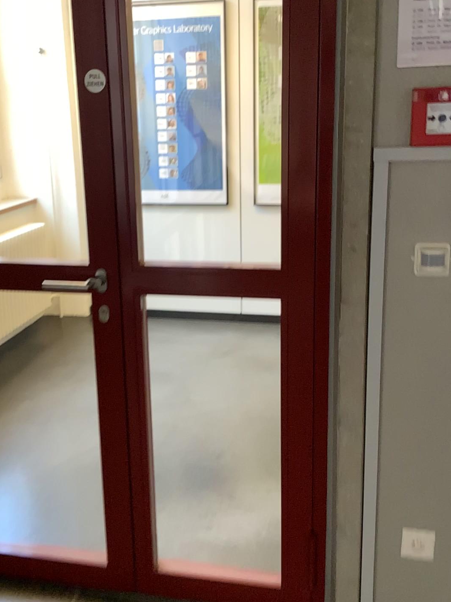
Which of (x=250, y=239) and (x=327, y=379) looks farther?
(x=250, y=239)

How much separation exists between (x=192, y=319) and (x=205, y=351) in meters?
0.62

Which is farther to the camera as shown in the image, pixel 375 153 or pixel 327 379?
pixel 327 379

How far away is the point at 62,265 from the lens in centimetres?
204

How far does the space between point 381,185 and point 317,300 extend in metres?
0.35

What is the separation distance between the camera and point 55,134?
182 inches

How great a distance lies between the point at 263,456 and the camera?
3.07 meters

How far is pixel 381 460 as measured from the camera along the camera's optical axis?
6.24ft

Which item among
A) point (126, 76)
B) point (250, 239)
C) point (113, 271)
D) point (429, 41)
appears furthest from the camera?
point (250, 239)

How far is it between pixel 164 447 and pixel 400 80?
2033 mm

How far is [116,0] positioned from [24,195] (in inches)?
129

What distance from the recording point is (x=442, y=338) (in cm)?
176

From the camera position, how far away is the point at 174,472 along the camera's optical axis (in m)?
2.92

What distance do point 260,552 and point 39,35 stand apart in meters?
3.62

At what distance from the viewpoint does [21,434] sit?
3.27 meters

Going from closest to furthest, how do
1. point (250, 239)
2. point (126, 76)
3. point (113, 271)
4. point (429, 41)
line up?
point (429, 41) < point (126, 76) < point (113, 271) < point (250, 239)

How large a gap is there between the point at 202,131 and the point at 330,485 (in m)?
3.00

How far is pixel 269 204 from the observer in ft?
14.9

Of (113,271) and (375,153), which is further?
(113,271)

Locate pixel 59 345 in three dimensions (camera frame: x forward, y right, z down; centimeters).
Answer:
(440, -108, 28)

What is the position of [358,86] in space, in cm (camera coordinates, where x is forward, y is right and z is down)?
(159, 31, -50)

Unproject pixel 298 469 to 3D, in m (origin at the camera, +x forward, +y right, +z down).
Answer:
(2.01, 0.21, 0.48)

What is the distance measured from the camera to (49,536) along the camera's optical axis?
254 centimetres
